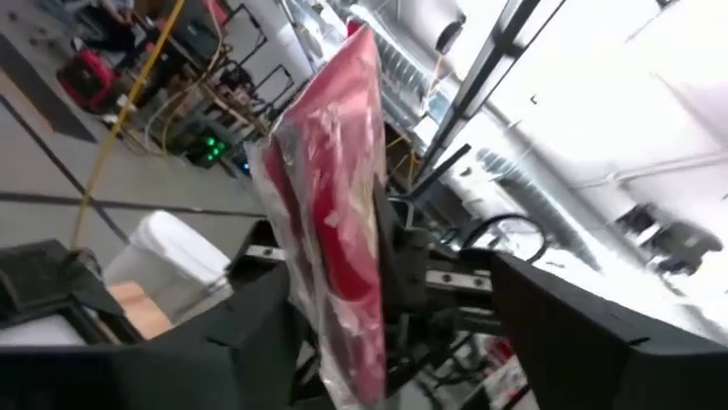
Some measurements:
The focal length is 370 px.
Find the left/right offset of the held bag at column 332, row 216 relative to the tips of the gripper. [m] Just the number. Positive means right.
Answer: -0.018
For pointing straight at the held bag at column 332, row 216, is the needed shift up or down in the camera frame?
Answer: up
